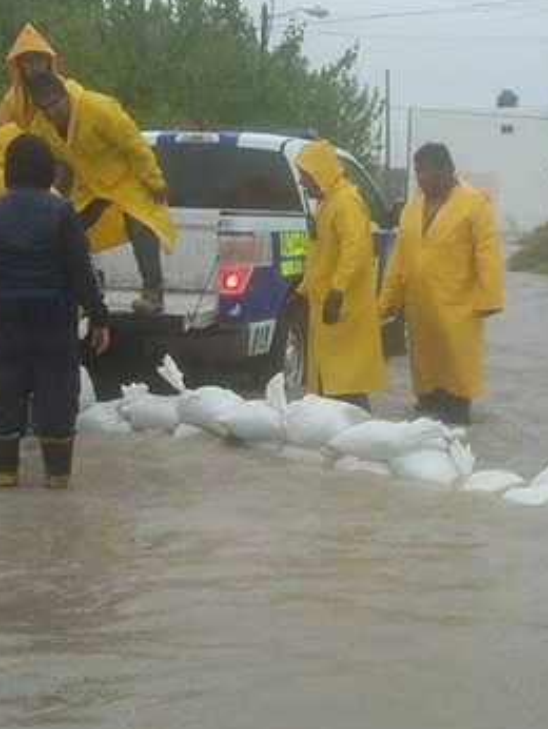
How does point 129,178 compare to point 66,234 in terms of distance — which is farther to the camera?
point 129,178

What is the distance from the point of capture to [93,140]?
31.2ft

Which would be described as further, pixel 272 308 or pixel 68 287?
pixel 272 308

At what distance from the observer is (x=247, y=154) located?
489 inches

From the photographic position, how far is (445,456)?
867cm

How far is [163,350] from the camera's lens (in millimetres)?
11068

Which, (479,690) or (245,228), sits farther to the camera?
(245,228)

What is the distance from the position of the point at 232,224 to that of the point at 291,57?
1647 centimetres

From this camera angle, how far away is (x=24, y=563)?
6633 mm

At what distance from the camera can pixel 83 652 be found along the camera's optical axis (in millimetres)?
5374

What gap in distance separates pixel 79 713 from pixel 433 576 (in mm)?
1976

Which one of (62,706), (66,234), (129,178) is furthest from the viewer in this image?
(129,178)

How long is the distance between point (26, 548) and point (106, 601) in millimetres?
945

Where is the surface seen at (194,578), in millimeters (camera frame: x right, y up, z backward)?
(-260, -703, -6387)

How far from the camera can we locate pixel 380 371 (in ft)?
33.7

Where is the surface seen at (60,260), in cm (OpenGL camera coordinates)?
(-87, 42, -798)

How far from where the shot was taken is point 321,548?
692cm

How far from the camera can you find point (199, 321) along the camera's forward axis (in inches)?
429

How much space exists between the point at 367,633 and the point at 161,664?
691 millimetres

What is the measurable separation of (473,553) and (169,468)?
7.68 feet

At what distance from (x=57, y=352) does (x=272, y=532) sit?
134 cm

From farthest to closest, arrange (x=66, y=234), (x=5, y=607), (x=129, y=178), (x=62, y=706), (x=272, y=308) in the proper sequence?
(x=272, y=308)
(x=129, y=178)
(x=66, y=234)
(x=5, y=607)
(x=62, y=706)

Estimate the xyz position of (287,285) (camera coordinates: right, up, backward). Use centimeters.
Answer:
(8, 47, -1164)
